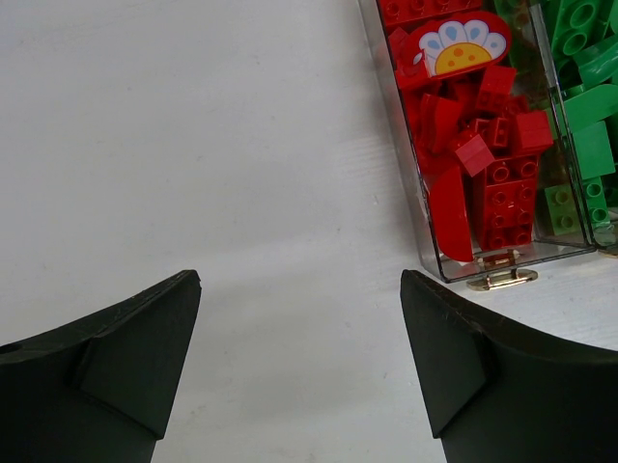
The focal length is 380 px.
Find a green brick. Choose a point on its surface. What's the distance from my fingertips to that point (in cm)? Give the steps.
Where the fingertips would meet: pixel (296, 278), depth ≈ 14.9 cm
Green brick: pixel (593, 149), depth ≈ 22.0 cm
Forward = object depth - fingertip depth = 22.0 - 14.9 = 7.1 cm
Right of the fingertips ≈ 17.2 cm
Down from the fingertips ≈ -6.7 cm
Total distance = √(forward² + right² + down²) = √(7.1² + 17.2² + (-6.7)²) = 19.8 cm
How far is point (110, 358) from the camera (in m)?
0.09
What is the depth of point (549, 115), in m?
0.21
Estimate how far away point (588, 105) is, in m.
0.22
